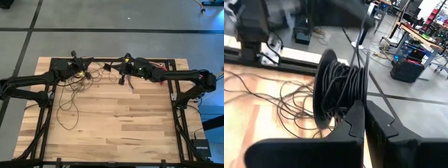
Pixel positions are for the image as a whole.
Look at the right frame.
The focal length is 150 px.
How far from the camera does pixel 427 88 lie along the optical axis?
9.227 feet

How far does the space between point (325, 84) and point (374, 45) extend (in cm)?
395.7

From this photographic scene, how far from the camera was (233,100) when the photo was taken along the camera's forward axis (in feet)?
1.312

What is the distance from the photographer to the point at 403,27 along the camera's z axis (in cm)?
302.5

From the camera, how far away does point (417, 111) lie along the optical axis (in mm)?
2089

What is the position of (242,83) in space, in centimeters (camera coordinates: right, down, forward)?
(-26.6, -0.2, 45.2)

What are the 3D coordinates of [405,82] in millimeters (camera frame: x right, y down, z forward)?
(1315, -31, 2732)

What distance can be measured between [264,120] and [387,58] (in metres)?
3.400

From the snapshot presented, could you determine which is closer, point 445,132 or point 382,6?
point 445,132

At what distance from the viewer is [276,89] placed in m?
0.472

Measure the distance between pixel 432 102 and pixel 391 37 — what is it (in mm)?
2237

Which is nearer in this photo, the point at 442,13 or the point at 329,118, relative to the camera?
the point at 329,118

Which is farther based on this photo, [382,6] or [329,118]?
[382,6]

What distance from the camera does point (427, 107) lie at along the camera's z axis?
2257 millimetres

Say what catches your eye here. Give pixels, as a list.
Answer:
- cords [340,91]

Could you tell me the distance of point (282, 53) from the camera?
642 mm

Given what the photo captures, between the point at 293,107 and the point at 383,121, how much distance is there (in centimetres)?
39.7

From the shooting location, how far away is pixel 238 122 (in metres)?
0.359
